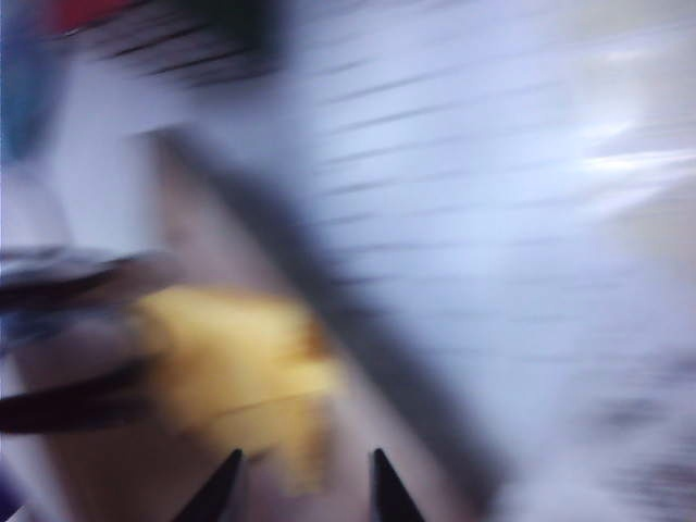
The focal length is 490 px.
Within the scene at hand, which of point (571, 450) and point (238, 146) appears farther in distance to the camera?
point (238, 146)

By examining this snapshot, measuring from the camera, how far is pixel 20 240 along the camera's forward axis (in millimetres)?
307

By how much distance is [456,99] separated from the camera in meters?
0.149

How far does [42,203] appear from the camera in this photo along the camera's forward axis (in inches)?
11.54

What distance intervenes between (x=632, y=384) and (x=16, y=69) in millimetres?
303

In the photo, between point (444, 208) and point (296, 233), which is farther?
point (296, 233)

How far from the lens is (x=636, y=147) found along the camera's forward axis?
0.402ft

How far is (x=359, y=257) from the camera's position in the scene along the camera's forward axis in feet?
0.550

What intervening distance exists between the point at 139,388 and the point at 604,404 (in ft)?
0.484

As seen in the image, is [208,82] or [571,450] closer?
[571,450]

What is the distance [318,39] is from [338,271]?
0.283 feet

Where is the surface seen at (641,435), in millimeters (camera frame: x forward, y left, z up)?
(121, -70, -43)

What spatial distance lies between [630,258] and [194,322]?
0.445 feet

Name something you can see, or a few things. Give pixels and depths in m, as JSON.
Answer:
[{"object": "yellow cloth", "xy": [239, 370], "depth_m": 0.166}]

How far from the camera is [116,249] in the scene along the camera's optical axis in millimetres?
253

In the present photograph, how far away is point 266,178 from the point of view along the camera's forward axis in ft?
0.651

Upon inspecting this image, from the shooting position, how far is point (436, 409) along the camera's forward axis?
151 mm

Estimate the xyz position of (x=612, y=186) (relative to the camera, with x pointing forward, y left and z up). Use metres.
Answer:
(0.125, -0.065, 0.018)
